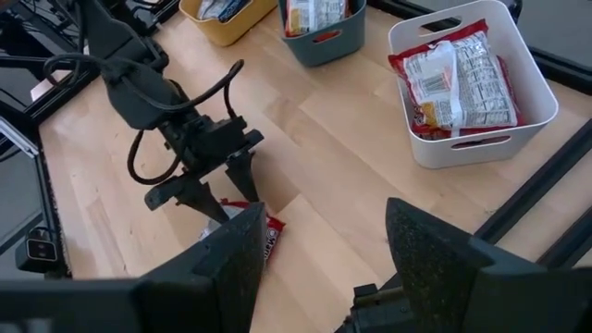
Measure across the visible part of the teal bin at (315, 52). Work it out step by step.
Real span ≈ 12.2 cm
Edge pixels: (295, 56), (364, 19)
Span in pixels = √((364 - 295)² + (56 - 19)²) = 78 px
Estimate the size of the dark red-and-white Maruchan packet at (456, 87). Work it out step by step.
Real span ≈ 11.1 cm
Edge pixels: (412, 102), (506, 71)
Span in pixels = √((506 - 412)² + (102 - 71)²) = 99 px
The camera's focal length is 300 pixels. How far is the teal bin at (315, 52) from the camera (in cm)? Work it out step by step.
Depth = focal length × real span / span in pixels = 300 × 12.2 / 78 = 46.9 cm
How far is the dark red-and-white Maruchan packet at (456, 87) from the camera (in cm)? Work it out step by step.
Depth = focal length × real span / span in pixels = 300 × 11.1 / 99 = 33.6 cm
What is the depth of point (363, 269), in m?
0.358
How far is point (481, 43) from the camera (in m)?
0.352
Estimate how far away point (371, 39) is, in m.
0.521
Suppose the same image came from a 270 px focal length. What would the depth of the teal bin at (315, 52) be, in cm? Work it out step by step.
Depth = focal length × real span / span in pixels = 270 × 12.2 / 78 = 42.2 cm
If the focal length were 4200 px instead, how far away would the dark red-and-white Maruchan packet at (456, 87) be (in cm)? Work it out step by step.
Depth = focal length × real span / span in pixels = 4200 × 11.1 / 99 = 470.9 cm
